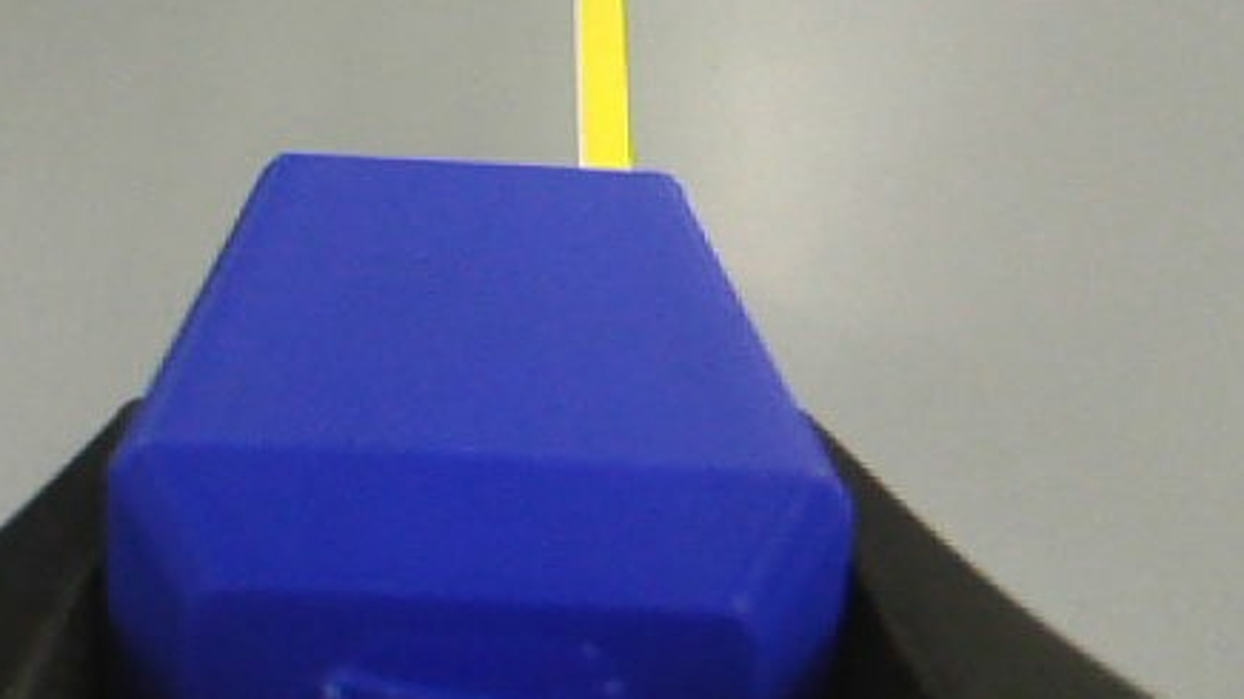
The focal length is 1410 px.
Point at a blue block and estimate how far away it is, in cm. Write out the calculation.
Position in the image: (477, 480)
Edge pixels: (111, 476), (849, 517)
Size in pixels = √((849 - 111)² + (517 - 476)²) = 739 px
Real size ≈ 5.1 cm
Distance = focal length · real size / size in pixels = 1410 · 5.1 / 739 = 9.7 cm
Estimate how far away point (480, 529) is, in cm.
9.5
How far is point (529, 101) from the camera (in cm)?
154.8
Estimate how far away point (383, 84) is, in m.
1.553
